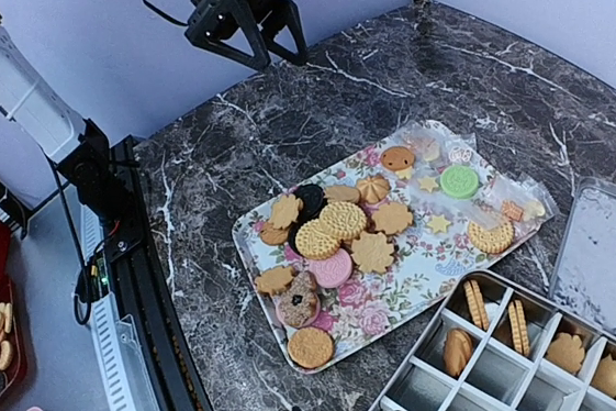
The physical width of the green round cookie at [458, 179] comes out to 1.7 in.
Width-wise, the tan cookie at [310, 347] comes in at 1.6 in.
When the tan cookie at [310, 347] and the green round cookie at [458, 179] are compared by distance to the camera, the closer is the tan cookie.
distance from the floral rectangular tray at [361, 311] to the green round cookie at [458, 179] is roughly 7.2 in
